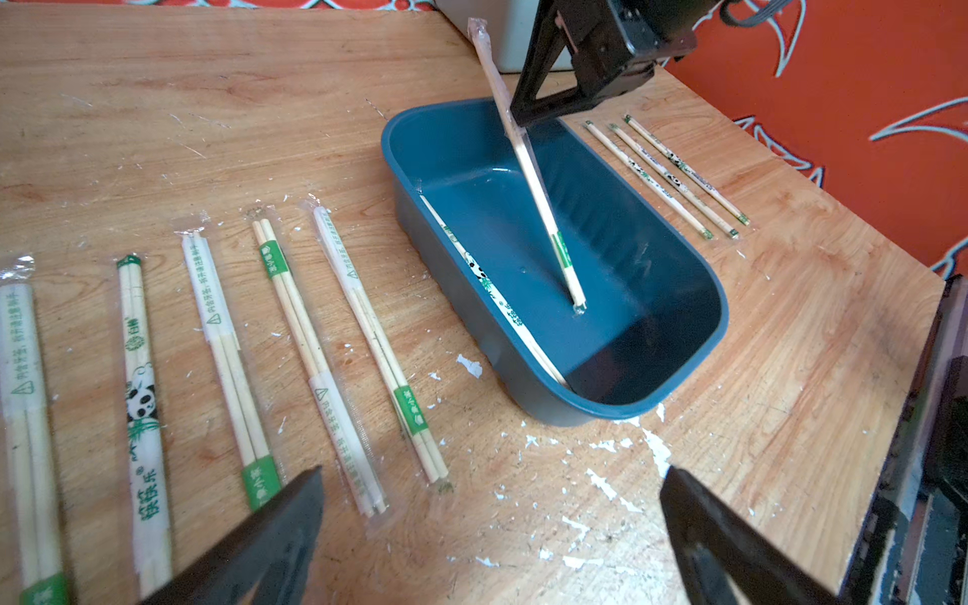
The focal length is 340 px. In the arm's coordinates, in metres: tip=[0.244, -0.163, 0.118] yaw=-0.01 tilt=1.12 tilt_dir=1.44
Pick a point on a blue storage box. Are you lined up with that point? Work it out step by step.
Blue storage box: pixel (626, 351)
Where the gripper would land if lowered straight down: (442, 520)
Gap right in the image ≈ 0.132 m
Gap up in the image ≈ 0.105 m
Image right, in the arm's axes = (cos(yaw), sin(yaw)) = (cos(-0.01), sin(-0.01)) = (1.000, -0.010)
Image up, in the arm's axes = (-sin(yaw), cos(yaw)) = (0.010, 1.000)
Move = gap right · image right + gap up · image up = 0.132 · (1.000, -0.010) + 0.105 · (0.010, 1.000) = (0.133, 0.104) m
New position = tip + move = (0.244, -0.163) + (0.133, 0.104) = (0.377, -0.059) m
Length of the move = √(0.133² + 0.104²) = 0.169 m
Lined up (within 0.02 m)? 0.169 ≥ 0.02, so no
